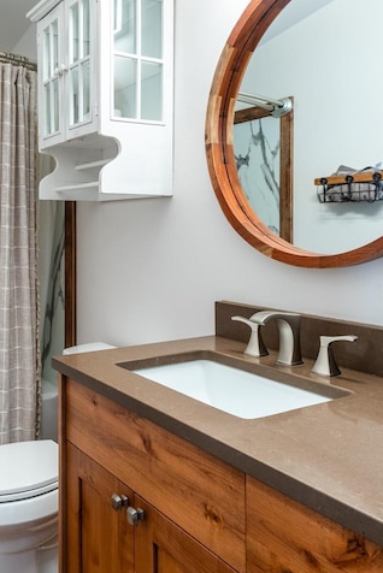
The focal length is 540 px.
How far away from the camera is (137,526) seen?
1.07 m

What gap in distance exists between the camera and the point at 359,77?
1.20 metres

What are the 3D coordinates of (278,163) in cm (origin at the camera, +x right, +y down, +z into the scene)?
(21, -32, 139)

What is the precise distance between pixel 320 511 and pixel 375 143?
784 millimetres

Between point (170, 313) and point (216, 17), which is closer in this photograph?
point (216, 17)

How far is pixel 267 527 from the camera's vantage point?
769 mm

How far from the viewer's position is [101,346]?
2.15 m

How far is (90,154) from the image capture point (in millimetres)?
2154

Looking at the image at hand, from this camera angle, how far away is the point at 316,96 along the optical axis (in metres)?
1.29

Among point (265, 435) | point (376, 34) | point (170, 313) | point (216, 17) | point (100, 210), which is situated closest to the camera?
point (265, 435)

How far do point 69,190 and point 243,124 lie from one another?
0.78m

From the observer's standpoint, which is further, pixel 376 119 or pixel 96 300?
pixel 96 300

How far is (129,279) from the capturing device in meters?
2.08

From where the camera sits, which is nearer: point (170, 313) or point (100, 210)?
point (170, 313)

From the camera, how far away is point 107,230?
2228 mm

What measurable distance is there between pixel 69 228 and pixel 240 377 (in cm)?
149

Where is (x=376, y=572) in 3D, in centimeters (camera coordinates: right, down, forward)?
(19, 30, 63)

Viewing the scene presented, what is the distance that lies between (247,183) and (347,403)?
695mm

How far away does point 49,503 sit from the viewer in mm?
1678

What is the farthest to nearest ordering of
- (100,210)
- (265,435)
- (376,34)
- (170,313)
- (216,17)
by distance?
1. (100,210)
2. (170,313)
3. (216,17)
4. (376,34)
5. (265,435)

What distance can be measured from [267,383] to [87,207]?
4.64ft

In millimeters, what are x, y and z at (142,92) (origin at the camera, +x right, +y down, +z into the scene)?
(-161, -634, 1717)

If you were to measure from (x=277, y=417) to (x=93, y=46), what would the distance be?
1.24 m
